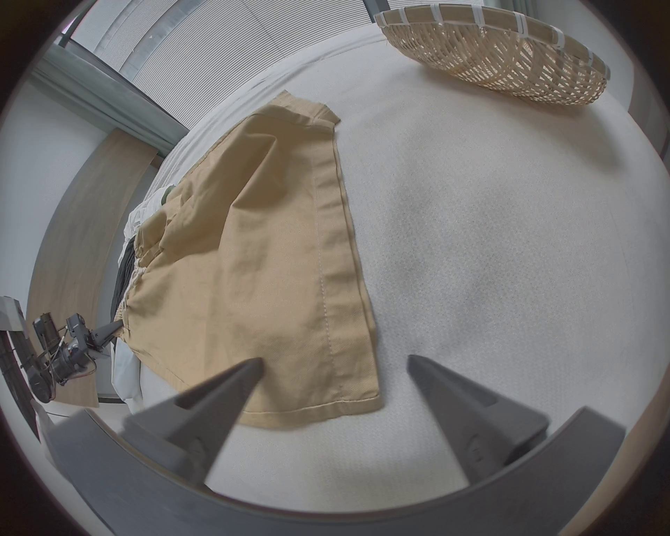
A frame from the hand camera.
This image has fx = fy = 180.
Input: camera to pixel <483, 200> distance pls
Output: The depth is 7.9 cm.
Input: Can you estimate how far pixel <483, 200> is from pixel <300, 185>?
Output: Roughly 12.3 cm.
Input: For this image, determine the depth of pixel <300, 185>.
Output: I'd say 13.1 cm.
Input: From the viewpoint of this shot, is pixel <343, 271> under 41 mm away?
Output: no
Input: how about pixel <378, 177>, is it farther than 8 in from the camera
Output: no
